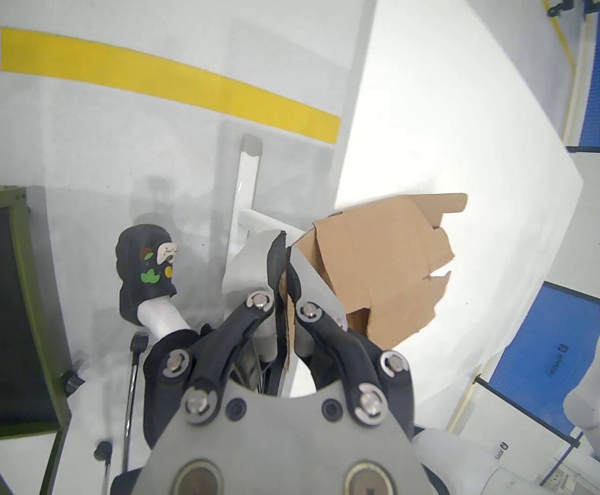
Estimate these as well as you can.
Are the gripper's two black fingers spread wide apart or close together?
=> The two fingers are close together.
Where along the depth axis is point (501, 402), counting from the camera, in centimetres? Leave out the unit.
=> 261.8
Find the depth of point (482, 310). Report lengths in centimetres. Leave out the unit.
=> 45.7
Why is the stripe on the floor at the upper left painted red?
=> It isn't red; it's yellow.
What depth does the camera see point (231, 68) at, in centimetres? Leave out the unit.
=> 62.9
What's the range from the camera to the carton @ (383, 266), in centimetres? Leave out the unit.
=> 18.4
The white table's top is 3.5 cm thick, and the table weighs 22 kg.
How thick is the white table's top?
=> The white table's top is 3.5 cm thick.
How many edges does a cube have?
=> Twelve edges.
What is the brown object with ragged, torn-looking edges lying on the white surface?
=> It is a piece of cardboard, apparently from a box.
